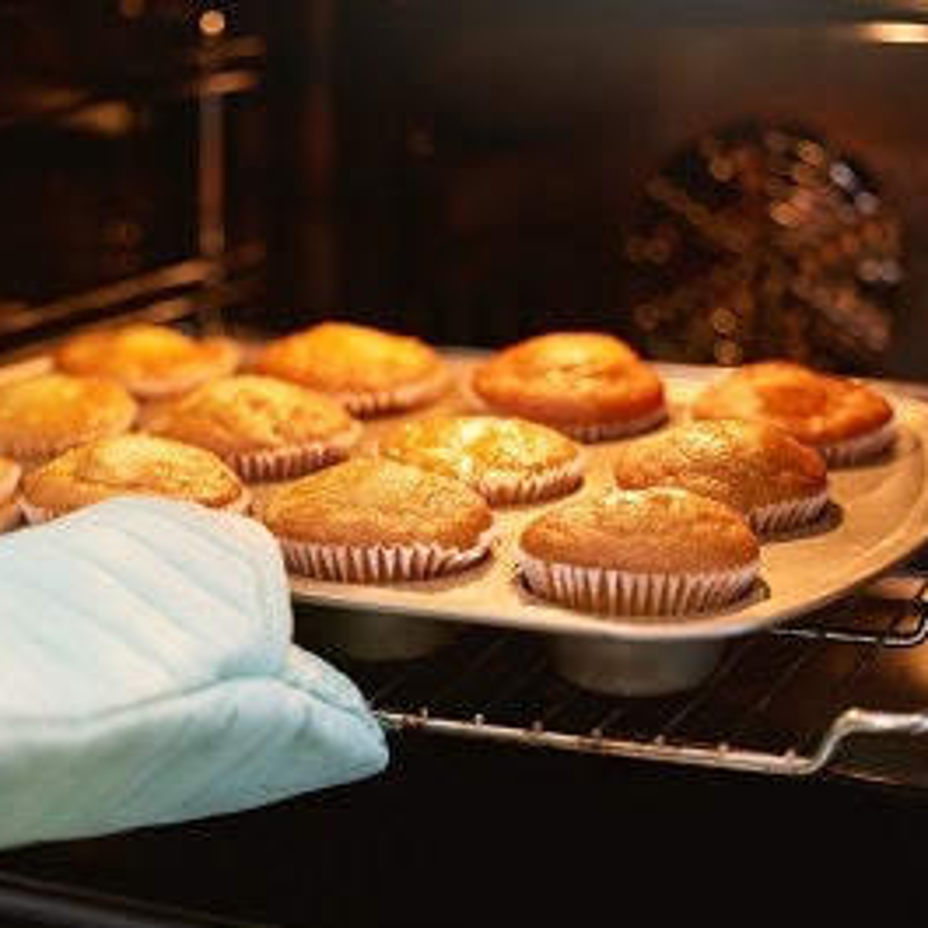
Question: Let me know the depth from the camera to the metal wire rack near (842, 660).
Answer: Roughly 127.0 centimetres.

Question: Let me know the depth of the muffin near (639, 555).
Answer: Roughly 121.8 centimetres.

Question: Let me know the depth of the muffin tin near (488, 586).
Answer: Roughly 124.3 centimetres.

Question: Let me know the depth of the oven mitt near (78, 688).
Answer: Roughly 96.2 centimetres.

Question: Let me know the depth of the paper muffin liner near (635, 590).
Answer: Roughly 121.7 centimetres.

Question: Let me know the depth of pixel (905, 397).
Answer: Roughly 141.3 centimetres.

